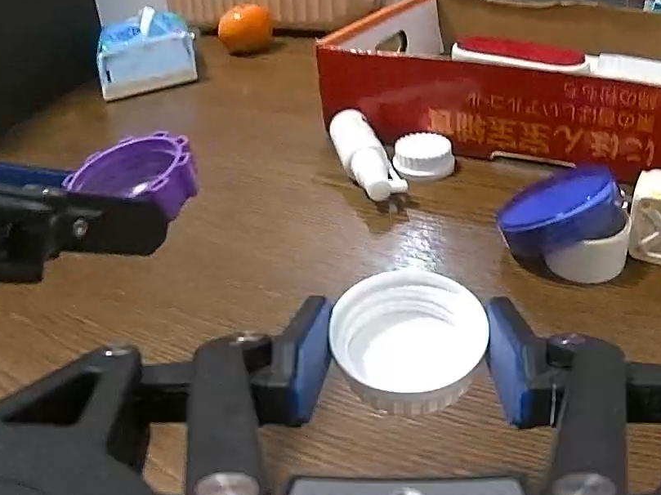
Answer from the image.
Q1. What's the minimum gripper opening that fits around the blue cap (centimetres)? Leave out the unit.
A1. 6.4

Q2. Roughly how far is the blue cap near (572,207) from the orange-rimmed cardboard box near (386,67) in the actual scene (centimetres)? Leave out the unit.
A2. 17.8

